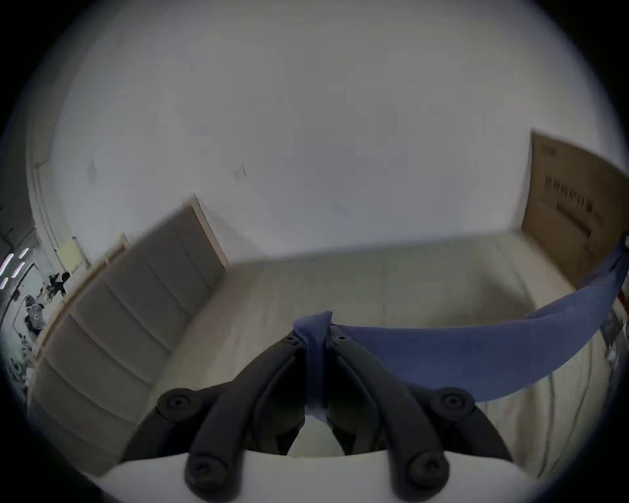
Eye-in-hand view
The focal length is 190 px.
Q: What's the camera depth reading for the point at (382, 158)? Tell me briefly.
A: Its depth is about 20.9 in.
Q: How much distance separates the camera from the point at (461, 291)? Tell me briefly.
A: The depth is 15.3 in.
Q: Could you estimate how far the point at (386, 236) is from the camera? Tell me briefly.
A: Roughly 27.0 in from the viewpoint.
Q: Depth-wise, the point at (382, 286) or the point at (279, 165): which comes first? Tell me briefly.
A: Pretty sure it's the point at (382, 286).
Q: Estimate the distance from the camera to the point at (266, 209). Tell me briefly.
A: I'd estimate 27.5 in.
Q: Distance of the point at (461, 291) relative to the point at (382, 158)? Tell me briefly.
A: Best guess: 18.2 in.
